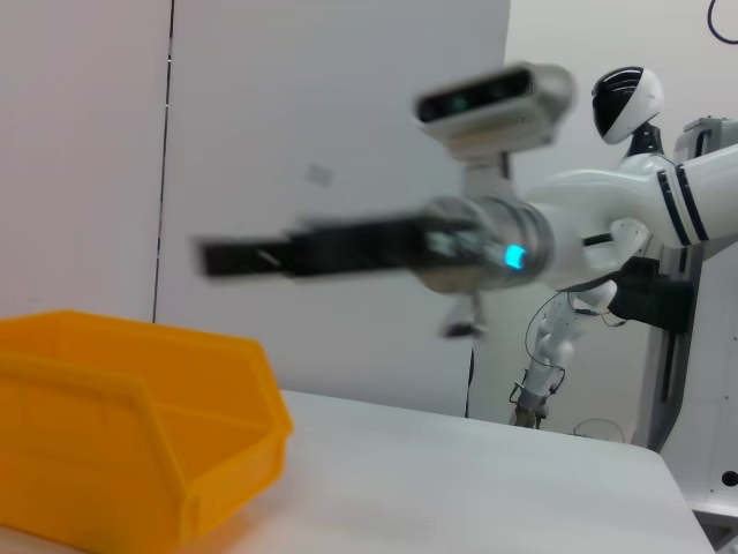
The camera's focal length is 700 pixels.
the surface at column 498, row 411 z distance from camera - 234.7 cm
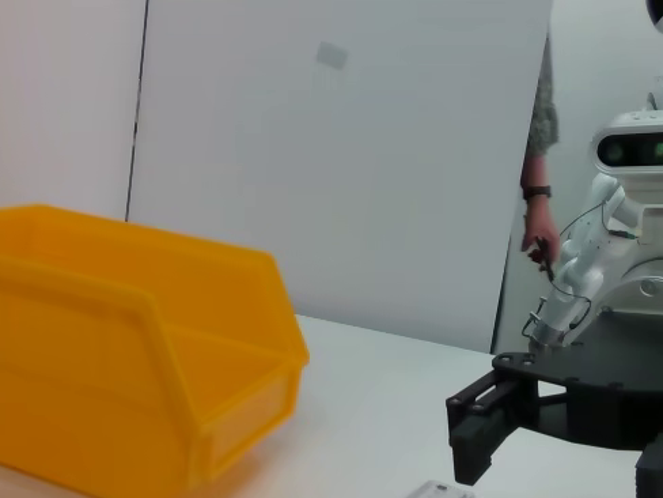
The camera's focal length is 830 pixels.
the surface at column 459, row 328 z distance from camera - 82.8 cm
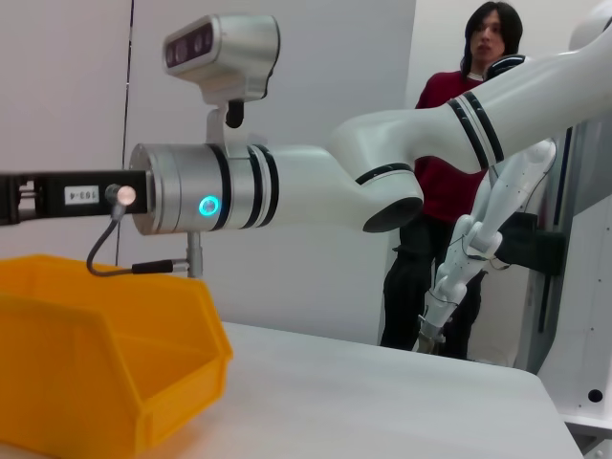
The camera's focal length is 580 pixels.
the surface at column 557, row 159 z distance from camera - 192.7 cm
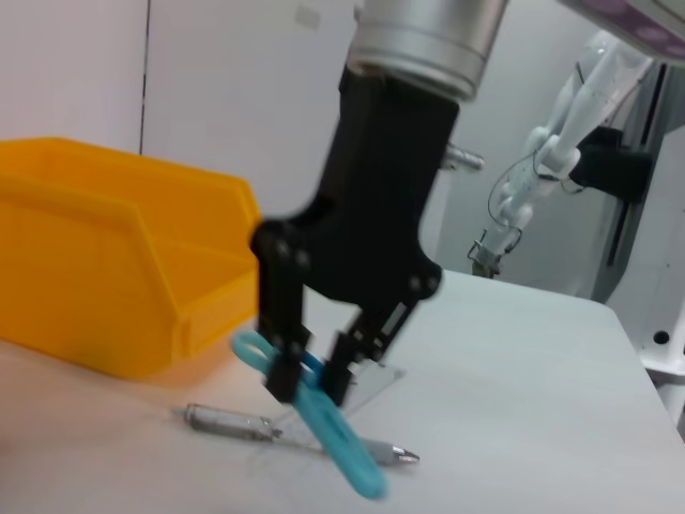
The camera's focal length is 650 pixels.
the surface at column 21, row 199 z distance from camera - 39.8 cm
